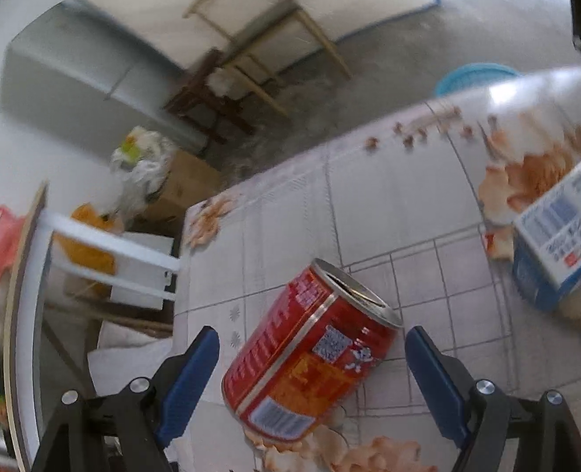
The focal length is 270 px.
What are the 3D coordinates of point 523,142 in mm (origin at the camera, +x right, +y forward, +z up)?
(131, 106, 59)

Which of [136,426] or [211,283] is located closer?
[136,426]

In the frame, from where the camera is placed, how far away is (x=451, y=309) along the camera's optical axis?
0.113 m

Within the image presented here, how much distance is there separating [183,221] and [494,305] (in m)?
1.321

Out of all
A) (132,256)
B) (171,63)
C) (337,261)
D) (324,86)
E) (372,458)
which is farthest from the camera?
(171,63)

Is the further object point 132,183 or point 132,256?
point 132,183

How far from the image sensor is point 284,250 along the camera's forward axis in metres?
0.197

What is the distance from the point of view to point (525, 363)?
0.078 m

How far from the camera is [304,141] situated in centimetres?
99.4

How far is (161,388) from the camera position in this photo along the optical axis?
0.069 metres

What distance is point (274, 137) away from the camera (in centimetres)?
113.1

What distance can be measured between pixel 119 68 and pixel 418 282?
5.617 feet

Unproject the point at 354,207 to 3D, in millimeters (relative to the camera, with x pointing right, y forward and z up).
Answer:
(41, 170, 19)

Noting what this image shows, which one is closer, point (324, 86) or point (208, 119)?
point (324, 86)

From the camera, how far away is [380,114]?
2.649ft

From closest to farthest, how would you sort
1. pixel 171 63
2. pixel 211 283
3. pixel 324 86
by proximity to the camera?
pixel 211 283, pixel 324 86, pixel 171 63

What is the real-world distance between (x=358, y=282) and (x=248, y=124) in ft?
4.323

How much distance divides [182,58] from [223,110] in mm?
605

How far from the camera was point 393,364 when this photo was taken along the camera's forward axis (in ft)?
0.399

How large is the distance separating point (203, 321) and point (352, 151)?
0.635 ft

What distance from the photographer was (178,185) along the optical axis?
44.41 inches

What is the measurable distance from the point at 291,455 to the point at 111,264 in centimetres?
131.0

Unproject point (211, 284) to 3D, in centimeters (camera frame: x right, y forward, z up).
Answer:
(-7.4, 24.3, -4.4)
